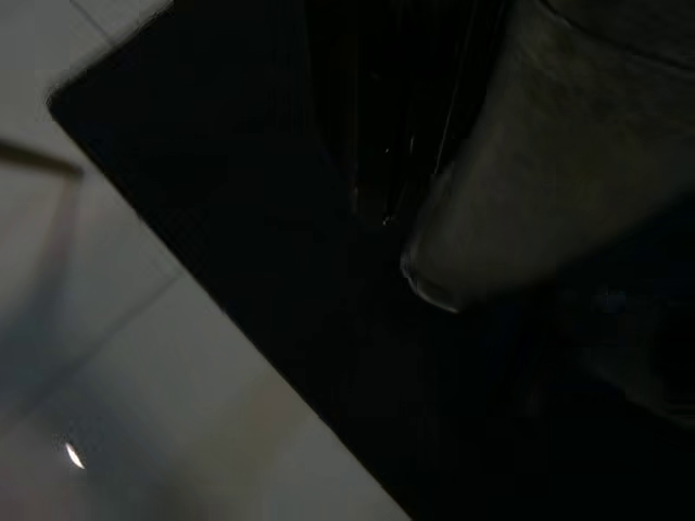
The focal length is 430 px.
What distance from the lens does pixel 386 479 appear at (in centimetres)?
58.2

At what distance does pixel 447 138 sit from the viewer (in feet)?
0.24

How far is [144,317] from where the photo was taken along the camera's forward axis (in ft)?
2.13

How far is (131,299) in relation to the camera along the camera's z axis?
0.66 metres

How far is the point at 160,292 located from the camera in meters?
0.65

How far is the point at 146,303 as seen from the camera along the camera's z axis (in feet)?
2.15

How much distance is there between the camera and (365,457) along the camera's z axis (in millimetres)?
588
